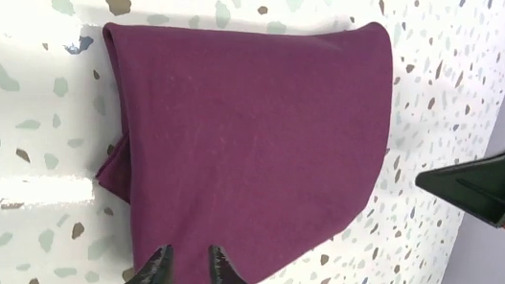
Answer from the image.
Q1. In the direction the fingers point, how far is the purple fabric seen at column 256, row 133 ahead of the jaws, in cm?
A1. 12.3 cm

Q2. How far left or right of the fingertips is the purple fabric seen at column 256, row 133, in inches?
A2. right 1.6 in

